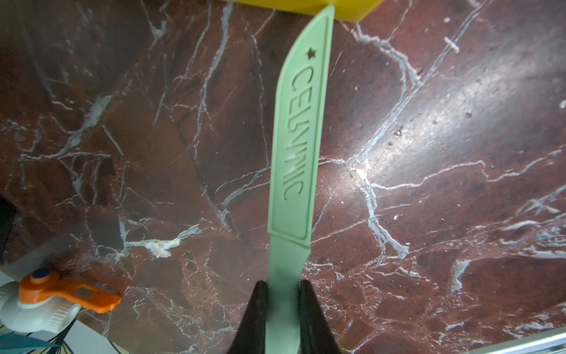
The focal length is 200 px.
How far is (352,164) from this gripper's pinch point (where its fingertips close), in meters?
0.077

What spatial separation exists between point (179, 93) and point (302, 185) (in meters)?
0.097

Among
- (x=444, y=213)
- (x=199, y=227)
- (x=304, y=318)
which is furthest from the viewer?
(x=199, y=227)

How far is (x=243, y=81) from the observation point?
0.112 meters

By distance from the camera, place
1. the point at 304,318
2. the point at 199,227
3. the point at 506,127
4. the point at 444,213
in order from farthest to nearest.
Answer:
the point at 199,227
the point at 444,213
the point at 506,127
the point at 304,318

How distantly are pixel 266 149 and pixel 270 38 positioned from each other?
0.056 meters

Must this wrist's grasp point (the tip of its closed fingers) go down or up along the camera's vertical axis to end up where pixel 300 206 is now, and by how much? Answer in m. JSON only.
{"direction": "up", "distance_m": 0.039}

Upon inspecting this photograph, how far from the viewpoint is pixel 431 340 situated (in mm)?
177

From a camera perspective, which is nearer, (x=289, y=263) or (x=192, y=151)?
(x=289, y=263)

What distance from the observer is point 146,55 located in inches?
4.51

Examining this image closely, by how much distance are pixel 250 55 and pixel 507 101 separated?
0.428ft

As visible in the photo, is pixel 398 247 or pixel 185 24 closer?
pixel 185 24

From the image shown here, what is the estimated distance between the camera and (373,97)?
105mm

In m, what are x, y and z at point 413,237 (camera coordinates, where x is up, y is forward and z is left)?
(-0.039, 0.136, -0.090)

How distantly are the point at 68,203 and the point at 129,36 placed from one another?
0.158 metres

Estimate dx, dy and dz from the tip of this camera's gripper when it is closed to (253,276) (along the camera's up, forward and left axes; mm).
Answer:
(-34, 83, 26)

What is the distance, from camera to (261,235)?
15.7 centimetres

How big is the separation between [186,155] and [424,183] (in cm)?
15.5

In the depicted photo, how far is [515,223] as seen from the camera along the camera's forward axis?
121mm

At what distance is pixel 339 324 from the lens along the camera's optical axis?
187mm

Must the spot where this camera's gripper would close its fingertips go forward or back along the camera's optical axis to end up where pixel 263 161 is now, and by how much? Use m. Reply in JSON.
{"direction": "forward", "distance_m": 0.035}

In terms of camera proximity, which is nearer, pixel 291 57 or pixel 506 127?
pixel 291 57

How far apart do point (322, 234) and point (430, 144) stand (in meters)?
0.085

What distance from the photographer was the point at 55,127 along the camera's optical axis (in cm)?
14.5

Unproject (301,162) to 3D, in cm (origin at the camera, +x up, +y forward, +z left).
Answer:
(0.5, 7.7, -0.8)

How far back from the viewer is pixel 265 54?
10.5cm

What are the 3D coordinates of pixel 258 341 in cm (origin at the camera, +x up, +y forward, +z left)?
(-4.7, 6.0, 0.7)
